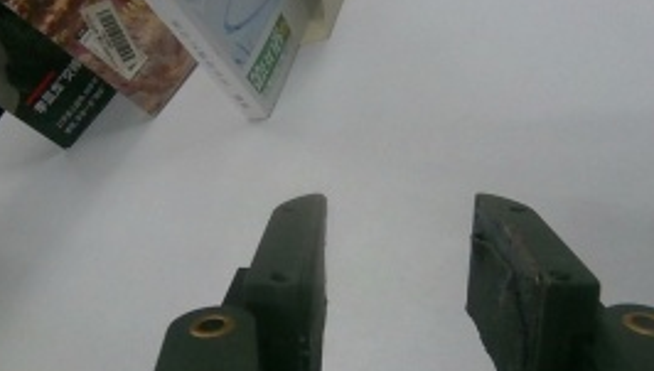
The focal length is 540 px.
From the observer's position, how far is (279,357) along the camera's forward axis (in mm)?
74

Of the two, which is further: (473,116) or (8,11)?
(8,11)

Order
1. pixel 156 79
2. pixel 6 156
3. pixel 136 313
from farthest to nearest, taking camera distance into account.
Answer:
pixel 6 156
pixel 156 79
pixel 136 313

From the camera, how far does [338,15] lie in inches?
12.28

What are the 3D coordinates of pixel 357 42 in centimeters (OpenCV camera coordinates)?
(1.7, -7.7, 29.0)

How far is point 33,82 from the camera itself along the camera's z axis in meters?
0.378

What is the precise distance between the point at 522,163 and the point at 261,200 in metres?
0.122

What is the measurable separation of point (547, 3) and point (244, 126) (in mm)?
164

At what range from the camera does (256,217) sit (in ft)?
0.831

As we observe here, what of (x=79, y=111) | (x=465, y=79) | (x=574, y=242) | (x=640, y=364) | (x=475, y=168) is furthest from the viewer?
(x=79, y=111)

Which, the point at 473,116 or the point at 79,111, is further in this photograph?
the point at 79,111

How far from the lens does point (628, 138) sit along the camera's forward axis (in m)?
0.182

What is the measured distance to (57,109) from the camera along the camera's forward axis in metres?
0.389

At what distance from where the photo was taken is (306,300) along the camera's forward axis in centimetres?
7.4

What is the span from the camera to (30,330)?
29.5 cm

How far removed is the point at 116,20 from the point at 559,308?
33.7 cm

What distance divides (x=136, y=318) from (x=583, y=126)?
0.214 m

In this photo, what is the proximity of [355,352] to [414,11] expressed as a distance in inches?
7.08

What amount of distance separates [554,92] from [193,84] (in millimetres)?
230

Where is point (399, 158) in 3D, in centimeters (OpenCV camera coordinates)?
(3.1, -1.1, 22.9)

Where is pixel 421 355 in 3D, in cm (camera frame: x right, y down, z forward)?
(3.2, 5.7, 17.6)

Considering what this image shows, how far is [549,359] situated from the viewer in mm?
72

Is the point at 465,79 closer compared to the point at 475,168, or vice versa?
the point at 475,168
